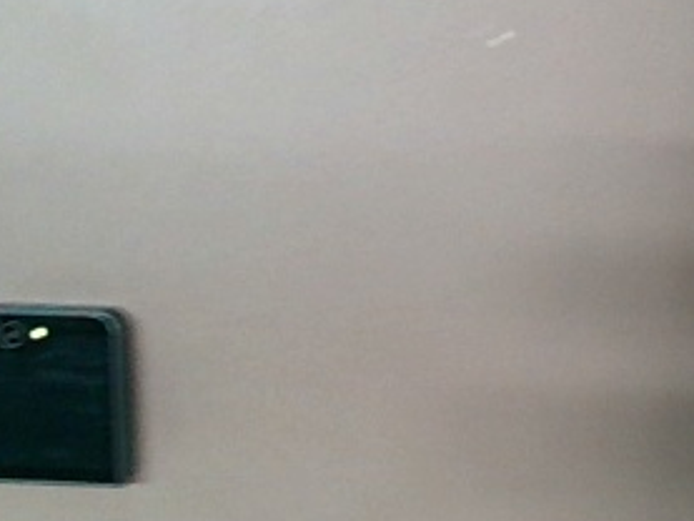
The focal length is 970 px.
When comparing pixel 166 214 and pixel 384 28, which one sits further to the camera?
pixel 166 214

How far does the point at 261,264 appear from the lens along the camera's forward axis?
0.46 meters

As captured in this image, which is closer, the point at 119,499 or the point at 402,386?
the point at 402,386

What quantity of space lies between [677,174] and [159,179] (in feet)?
0.77

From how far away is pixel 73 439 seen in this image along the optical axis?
0.48 metres

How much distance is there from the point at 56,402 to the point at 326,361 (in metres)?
0.13

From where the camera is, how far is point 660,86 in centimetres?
40.5

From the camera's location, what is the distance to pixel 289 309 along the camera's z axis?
45.7 centimetres

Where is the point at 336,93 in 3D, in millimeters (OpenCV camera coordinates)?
(-4, -74, 435)

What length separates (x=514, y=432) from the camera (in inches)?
17.55

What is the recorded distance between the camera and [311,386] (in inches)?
18.19

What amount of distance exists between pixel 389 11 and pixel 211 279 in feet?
0.48

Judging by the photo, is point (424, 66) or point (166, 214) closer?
point (424, 66)

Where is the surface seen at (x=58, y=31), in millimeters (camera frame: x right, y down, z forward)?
(-128, -104, 455)

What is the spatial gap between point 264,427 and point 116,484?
0.07m

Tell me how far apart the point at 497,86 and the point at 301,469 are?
20.1 centimetres

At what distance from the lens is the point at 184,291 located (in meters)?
0.47

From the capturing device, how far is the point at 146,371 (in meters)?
0.48

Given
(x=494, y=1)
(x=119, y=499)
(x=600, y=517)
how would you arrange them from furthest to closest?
(x=119, y=499), (x=600, y=517), (x=494, y=1)

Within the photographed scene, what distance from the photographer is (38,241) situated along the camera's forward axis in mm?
476

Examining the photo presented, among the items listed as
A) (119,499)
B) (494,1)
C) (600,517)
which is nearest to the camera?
(494,1)

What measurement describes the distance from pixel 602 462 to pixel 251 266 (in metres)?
0.18

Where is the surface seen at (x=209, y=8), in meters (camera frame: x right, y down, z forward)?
(-0.060, -0.112, 0.439)
